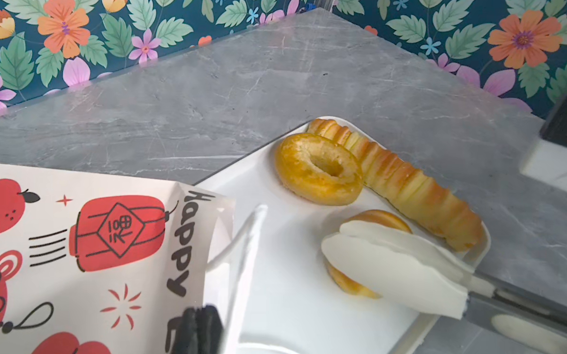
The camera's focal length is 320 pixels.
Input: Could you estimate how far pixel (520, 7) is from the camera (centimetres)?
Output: 60.2
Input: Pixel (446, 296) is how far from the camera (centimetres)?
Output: 23.6
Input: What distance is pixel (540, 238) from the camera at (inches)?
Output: 17.2
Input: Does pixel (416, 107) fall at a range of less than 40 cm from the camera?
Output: No
